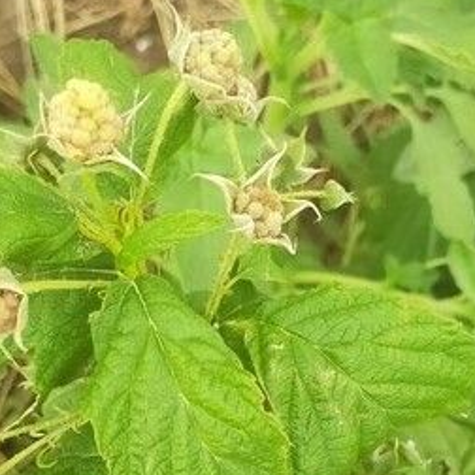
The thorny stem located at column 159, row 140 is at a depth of 34 centimeters.
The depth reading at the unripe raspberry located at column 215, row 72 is 34 centimeters.
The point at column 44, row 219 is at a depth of 34 centimeters.
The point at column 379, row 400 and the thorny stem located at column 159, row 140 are 7 centimeters apart.
